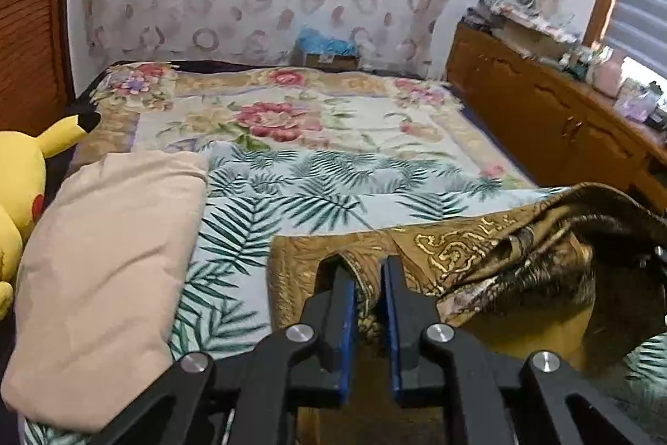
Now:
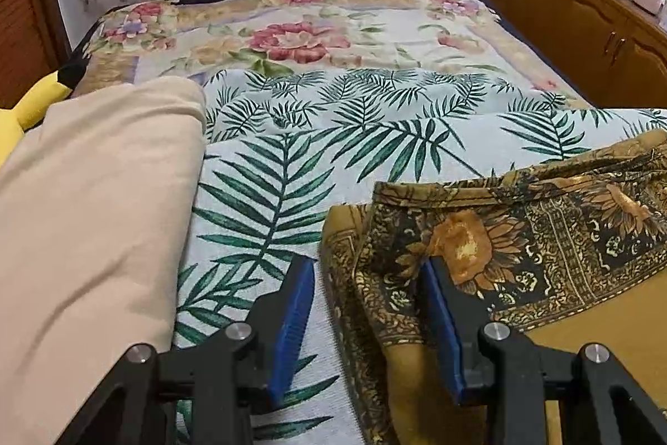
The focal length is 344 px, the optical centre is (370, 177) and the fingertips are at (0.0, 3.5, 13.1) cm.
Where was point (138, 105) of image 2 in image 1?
[168, 167]
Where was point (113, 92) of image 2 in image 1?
[152, 154]
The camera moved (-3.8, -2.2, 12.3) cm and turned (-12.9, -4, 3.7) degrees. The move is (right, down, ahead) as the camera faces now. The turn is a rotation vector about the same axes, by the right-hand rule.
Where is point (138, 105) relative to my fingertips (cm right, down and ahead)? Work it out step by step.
In image 1: (168, 167)
Lens distortion: too large to triangulate
Depth ≈ 14.3 cm
Right of the camera ≈ -11.8 cm
Down from the camera ≈ -3.7 cm
Offset = (right, down, depth) - fingertips = (-11.8, -3.7, 14.3) - (0.0, 3.5, 13.1) = (-11.8, -7.2, 1.2) cm
Between the fingers? no
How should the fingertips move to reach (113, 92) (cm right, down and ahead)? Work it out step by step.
In image 1: (152, 154)
Lens distortion: too large to triangulate
Depth ≈ 14.4 cm
Right of the camera ≈ -14.0 cm
Down from the camera ≈ -4.6 cm
Offset = (right, down, depth) - fingertips = (-14.0, -4.6, 14.4) - (0.0, 3.5, 13.1) = (-14.0, -8.1, 1.3) cm
Between the fingers? no
